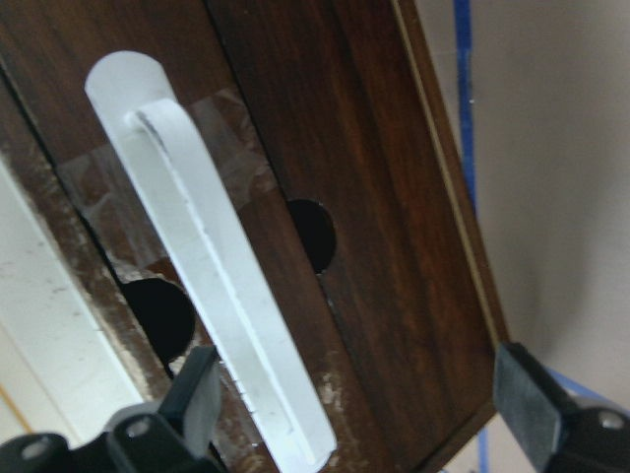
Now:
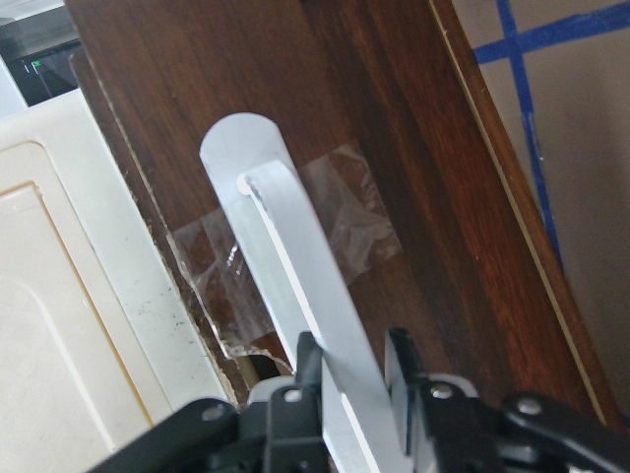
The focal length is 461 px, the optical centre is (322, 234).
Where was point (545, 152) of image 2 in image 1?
[478, 94]
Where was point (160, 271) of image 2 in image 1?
[26, 221]
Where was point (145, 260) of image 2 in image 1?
[0, 205]
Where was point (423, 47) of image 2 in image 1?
out of view
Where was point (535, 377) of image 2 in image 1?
[449, 322]
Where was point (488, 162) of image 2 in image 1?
[417, 101]
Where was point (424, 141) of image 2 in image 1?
[357, 71]
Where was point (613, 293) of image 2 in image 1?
[525, 238]
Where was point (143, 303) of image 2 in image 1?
[0, 264]
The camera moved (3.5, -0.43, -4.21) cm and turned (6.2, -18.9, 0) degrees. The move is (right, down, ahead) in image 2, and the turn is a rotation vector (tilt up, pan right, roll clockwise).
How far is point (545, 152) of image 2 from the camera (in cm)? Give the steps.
Match in image 1: (478, 94)
Lens distortion: small
Without the rotation = (478, 94) rotated by (-6.2, 18.9, 0) degrees = (669, 126)
Disparity in x = 669 - 545 = 124 px
Pixels from centre = 669 - 322 = 347 px
Depth = (focal length * move right - pixels from centre * move ahead) / disparity = (461 * 3.5 - 347 * (-4.21)) / 124 = (1613.5 - (-1460.87)) / 124 = 3074.37 / 124 = 24.8 cm
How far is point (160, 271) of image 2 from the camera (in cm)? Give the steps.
Match in image 1: (26, 221)
Lens distortion: small
Without the rotation = (26, 221) rotated by (-6.2, 18.9, 0) degrees = (208, 270)
Disparity in x = 208 - 160 = 48 px
Pixels from centre = 208 - 322 = -114 px
Depth = (focal length * move right - pixels from centre * move ahead) / disparity = (461 * 3.5 - (-114) * (-4.21)) / 48 = (1613.5 - 479.94) / 48 = 1133.56 / 48 = 23.6 cm
